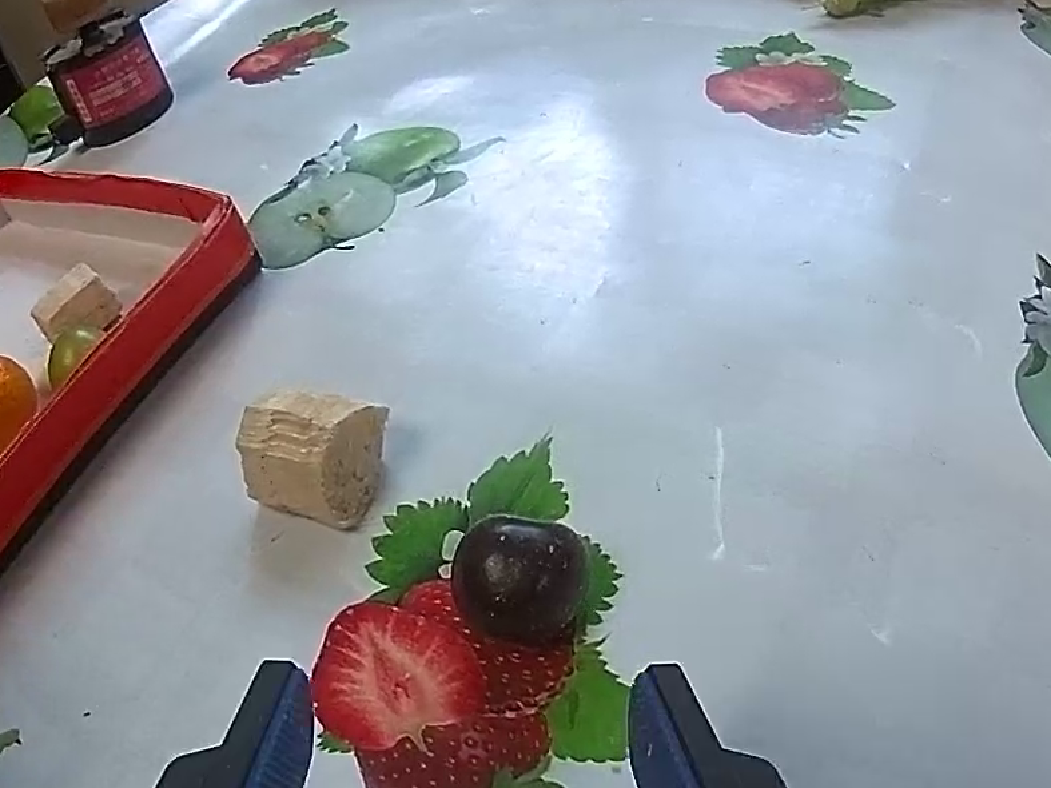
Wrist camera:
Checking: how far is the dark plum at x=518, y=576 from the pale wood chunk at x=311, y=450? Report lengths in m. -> 0.058 m
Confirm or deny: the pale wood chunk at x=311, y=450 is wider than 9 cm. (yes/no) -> No
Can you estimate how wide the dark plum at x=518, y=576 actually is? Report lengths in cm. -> 2.7 cm
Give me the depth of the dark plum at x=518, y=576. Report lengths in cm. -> 15.7 cm
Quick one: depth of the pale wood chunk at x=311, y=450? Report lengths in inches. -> 7.2 in
